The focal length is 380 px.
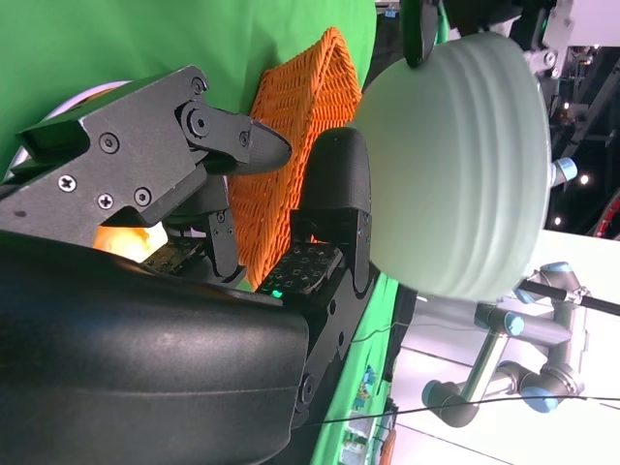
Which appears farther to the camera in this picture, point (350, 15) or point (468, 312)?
point (468, 312)

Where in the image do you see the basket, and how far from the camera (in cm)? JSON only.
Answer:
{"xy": [305, 127], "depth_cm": 33.8}

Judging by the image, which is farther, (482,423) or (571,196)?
(571,196)

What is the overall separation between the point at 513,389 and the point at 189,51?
71.64 inches

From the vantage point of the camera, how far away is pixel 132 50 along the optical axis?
25.8 cm

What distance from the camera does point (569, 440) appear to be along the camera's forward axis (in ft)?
5.675

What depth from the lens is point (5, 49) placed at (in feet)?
0.619

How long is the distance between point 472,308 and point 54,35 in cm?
174.7

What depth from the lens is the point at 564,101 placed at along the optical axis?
5.110 metres

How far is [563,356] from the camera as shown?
156.4 cm

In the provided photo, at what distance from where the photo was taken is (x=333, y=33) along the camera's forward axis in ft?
1.237

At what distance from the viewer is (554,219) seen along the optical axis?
5346 mm

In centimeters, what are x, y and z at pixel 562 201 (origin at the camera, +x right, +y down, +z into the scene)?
(350.4, -42.5, 529.7)

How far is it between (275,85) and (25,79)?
0.239 meters

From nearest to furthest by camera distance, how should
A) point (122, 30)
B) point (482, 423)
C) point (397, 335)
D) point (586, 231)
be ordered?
point (122, 30) < point (397, 335) < point (482, 423) < point (586, 231)

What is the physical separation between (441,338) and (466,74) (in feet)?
6.352

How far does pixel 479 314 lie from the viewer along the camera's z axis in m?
1.511

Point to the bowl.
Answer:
(450, 165)

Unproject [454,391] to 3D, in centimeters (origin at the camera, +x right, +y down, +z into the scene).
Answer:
(54.3, 62.6, 146.0)
